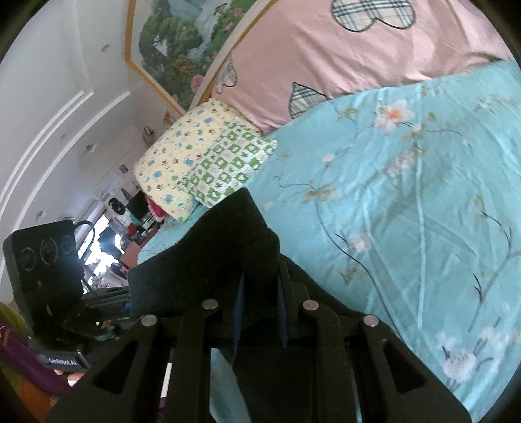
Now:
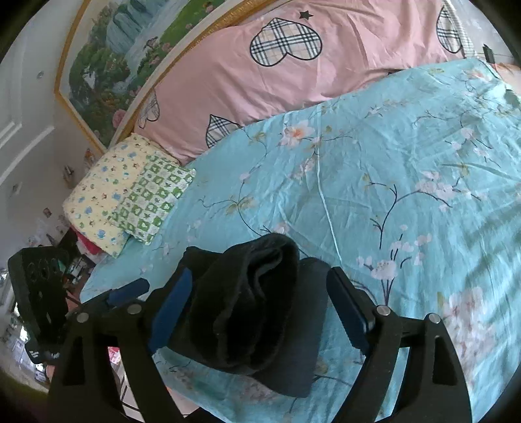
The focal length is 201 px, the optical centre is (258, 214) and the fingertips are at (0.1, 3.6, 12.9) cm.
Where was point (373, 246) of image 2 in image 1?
[463, 322]
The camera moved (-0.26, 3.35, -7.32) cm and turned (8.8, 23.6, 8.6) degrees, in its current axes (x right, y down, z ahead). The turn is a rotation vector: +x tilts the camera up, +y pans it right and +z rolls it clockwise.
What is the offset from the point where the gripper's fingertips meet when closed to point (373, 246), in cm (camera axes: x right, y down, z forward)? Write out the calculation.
In image 1: (463, 322)
Lens distortion: too large to triangulate
Estimated depth ~ 17.5 cm
Right of the camera ~ 11.5 cm
Down from the camera ~ 3.2 cm
From the fingertips = (right, down, depth) - fingertips = (11.5, 3.2, 17.5) - (0.1, 3.6, 12.9) = (11.4, -0.4, 4.6) cm
Between the fingers? no
